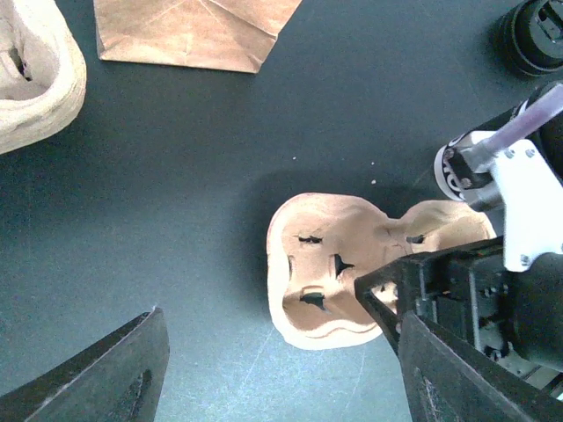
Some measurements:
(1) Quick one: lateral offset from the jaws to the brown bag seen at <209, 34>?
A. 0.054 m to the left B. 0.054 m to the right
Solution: A.
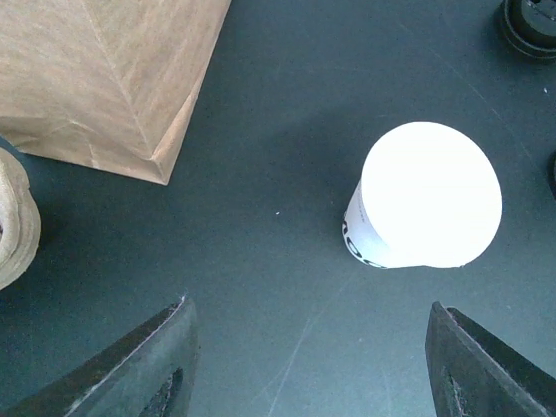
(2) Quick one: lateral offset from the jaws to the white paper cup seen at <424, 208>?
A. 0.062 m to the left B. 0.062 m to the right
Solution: B.
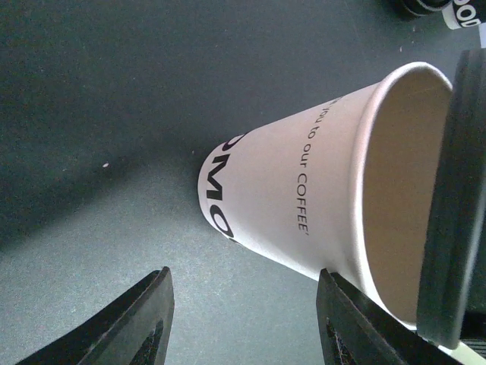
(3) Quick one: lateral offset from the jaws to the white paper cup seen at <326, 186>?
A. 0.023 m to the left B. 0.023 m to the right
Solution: B.
